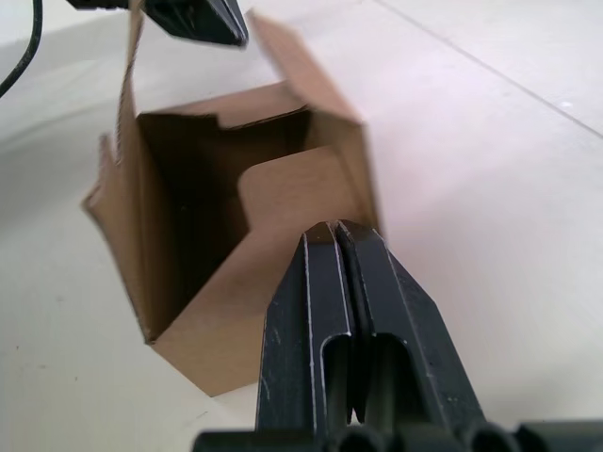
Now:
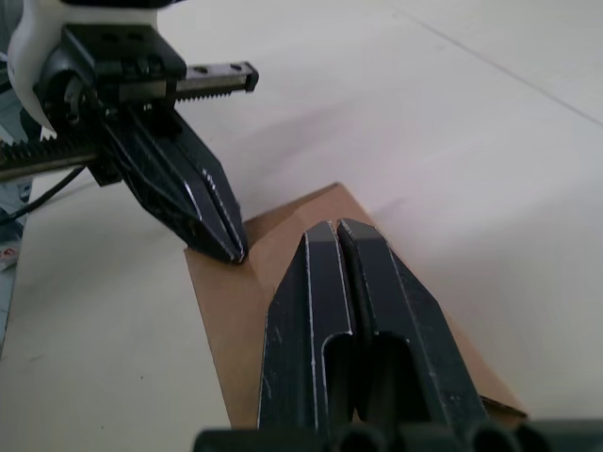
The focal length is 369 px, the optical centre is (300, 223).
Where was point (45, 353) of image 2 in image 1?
out of view
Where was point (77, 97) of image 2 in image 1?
out of view
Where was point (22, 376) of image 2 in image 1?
out of view
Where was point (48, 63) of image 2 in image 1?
out of view
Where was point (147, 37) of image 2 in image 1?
out of view
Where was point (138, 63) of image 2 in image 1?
out of view
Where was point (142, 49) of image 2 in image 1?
moved
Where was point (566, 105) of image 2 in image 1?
[462, 55]
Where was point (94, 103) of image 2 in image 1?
moved
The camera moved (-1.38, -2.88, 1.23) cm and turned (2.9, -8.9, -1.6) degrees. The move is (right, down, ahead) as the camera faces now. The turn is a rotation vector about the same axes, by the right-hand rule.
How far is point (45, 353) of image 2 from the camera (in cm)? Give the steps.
Match in image 1: out of view, so can't triangulate
Depth ≈ 19.5 cm
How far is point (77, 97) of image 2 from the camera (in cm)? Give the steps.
Match in image 1: out of view, so can't triangulate
Depth ≈ 13.6 cm
